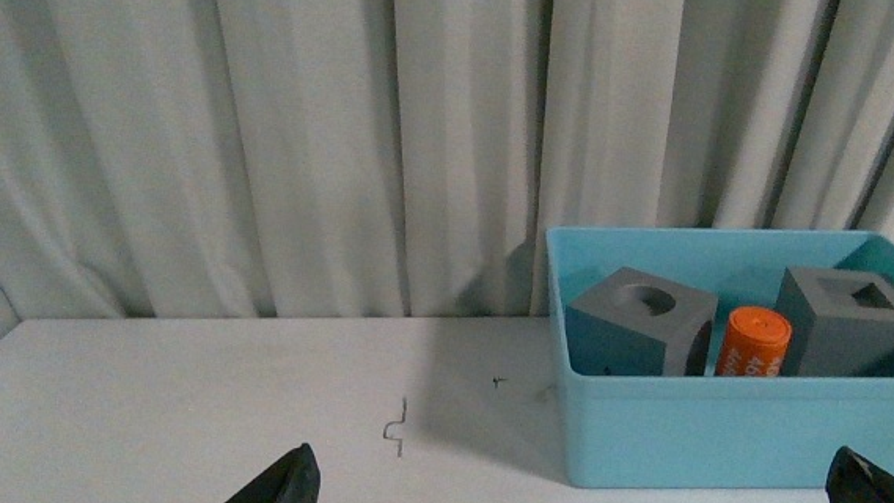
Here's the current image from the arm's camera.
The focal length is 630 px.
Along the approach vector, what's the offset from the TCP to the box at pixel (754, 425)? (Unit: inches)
9.4 inches.
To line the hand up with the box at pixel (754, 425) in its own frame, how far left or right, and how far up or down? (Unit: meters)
Right: 0.155 meters / down: 0.191 meters.
